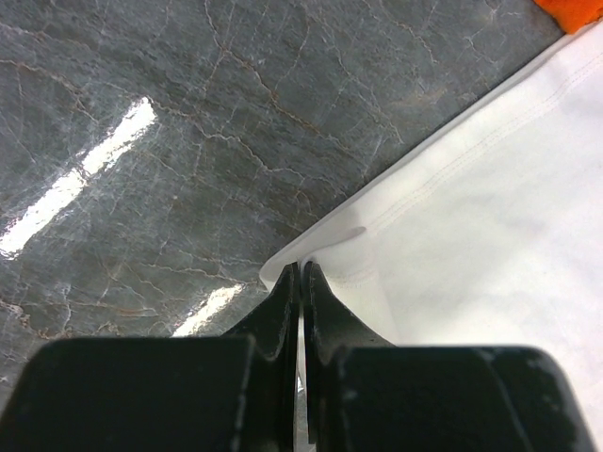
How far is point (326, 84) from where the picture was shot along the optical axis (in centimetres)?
14.9

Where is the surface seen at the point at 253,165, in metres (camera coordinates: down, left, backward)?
(-0.025, 0.022, -0.151)

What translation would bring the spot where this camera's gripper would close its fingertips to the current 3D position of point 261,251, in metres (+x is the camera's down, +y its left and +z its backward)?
(-0.008, 0.018, -0.013)

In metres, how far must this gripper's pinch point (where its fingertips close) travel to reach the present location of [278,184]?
0.039

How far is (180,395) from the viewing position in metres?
0.031

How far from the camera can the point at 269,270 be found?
16.6cm

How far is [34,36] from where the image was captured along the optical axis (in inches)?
4.73

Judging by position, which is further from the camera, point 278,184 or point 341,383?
point 278,184

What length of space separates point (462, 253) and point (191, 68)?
0.153 metres

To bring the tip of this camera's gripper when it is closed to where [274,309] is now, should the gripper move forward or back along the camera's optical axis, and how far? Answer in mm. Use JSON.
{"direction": "back", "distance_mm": 53}

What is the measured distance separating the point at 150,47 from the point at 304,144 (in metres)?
0.067

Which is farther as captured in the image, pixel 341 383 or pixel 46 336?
pixel 46 336

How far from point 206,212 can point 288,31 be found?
7.7 cm

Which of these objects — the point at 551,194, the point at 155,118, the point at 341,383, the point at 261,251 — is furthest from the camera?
the point at 551,194

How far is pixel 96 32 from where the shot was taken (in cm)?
12.4

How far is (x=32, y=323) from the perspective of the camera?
0.477 feet

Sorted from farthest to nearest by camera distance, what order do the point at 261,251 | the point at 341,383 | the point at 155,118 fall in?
the point at 261,251
the point at 155,118
the point at 341,383

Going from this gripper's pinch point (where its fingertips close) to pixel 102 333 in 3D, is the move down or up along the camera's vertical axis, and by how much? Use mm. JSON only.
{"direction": "down", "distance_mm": 26}

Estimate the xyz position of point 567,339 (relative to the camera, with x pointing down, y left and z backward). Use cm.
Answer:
(7.2, -16.7, -23.3)

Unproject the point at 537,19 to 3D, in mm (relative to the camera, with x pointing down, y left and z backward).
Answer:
(-95, -105, -166)

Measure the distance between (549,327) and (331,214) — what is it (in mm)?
166

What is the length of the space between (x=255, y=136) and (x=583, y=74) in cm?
16.3

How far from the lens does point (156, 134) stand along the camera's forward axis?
0.138 m

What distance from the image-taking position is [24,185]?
13.1 centimetres

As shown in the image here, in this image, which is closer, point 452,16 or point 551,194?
point 452,16

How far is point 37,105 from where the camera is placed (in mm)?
126

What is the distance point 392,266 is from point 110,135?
0.134 meters
